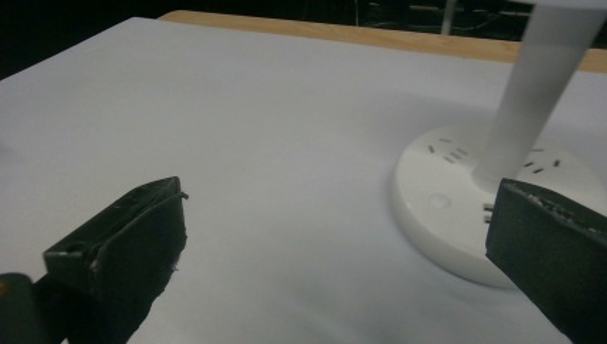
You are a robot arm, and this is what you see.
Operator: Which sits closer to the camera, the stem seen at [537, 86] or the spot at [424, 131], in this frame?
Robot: the stem seen at [537, 86]
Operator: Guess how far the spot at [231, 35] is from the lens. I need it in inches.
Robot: 18.7 inches
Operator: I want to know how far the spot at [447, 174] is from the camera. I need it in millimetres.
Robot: 197 millimetres
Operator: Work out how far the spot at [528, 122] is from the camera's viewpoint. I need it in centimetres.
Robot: 14.9 centimetres
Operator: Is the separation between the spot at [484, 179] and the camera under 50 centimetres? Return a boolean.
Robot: true
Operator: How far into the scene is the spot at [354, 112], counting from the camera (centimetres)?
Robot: 30.3 centimetres
